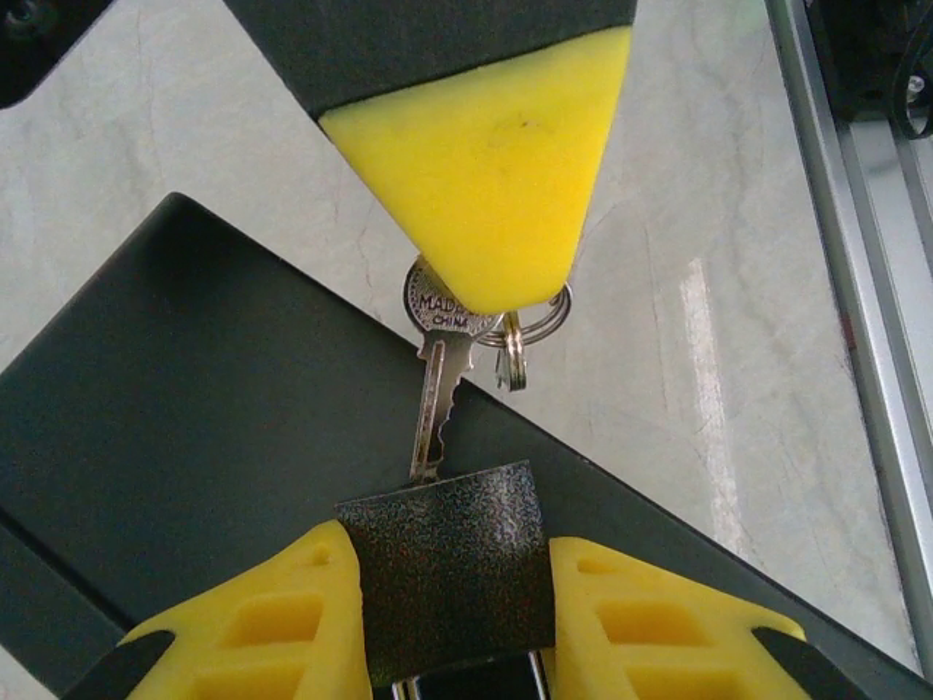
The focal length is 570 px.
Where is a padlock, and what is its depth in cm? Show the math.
Location: (452, 585)
Edges: (430, 483), (471, 661)
Apparent span = √((471 - 430)² + (661 - 483)²) = 183 px
True span ≈ 2.6 cm
Distance = focal length · true span / apparent span = 570 · 2.6 / 183 = 8.1 cm
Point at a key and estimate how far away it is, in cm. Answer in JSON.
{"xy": [433, 401], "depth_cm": 9.4}
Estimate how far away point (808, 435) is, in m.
0.275
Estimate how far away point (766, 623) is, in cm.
6.3
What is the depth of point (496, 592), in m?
0.085
